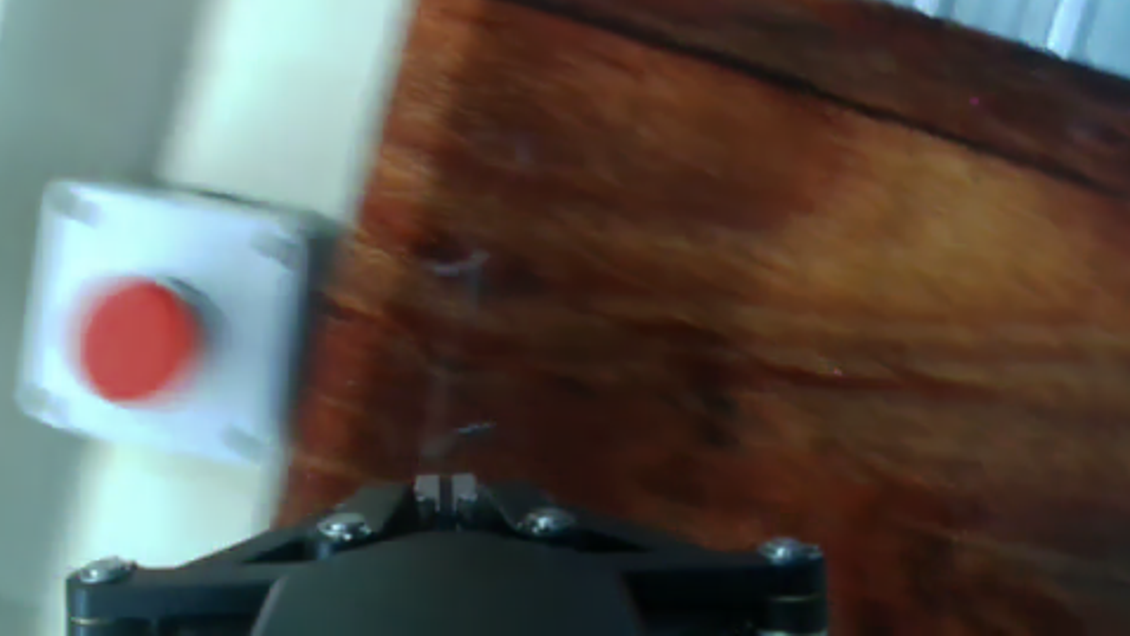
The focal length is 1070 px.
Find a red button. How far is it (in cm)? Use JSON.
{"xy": [140, 332], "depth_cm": 28.3}
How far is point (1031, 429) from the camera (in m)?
0.629
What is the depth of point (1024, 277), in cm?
62.5
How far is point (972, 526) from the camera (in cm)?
63.3
